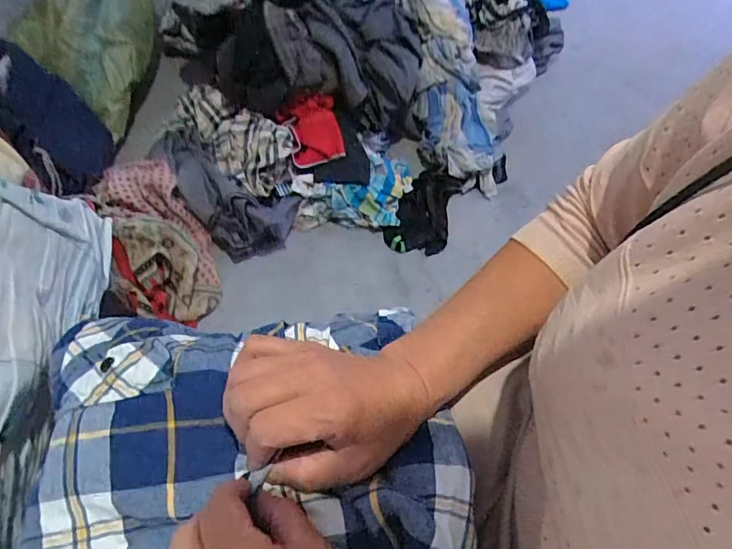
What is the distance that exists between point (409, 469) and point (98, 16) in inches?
40.60

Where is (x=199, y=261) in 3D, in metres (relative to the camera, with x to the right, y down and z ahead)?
(-0.296, -0.023, 0.864)

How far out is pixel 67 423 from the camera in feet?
1.021

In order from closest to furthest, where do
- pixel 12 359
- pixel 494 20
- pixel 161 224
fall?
pixel 12 359 → pixel 161 224 → pixel 494 20

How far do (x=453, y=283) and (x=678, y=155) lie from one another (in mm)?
668

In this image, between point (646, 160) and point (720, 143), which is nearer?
point (720, 143)

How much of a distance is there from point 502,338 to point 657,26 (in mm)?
1607

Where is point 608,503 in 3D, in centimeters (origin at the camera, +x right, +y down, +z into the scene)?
(10.3, 9.8, 21.2)

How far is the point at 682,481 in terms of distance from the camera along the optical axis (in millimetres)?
183

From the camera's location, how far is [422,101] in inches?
40.13

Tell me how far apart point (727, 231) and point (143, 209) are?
0.830 m

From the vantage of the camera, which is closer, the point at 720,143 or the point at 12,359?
the point at 720,143

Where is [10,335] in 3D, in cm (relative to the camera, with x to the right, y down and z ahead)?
(-28.4, 4.9, 38.5)

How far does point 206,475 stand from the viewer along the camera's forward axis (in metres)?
0.289

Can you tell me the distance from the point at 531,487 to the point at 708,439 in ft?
0.532

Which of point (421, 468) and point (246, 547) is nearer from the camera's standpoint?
point (246, 547)

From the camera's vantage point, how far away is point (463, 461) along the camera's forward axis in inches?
11.55

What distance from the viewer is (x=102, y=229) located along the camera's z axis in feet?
2.066

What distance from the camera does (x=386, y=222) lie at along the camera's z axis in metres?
0.941

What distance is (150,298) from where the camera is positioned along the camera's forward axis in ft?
2.650

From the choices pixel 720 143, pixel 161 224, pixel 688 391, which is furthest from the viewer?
pixel 161 224

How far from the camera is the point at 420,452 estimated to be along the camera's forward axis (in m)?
0.297

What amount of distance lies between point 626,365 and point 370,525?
0.502 ft
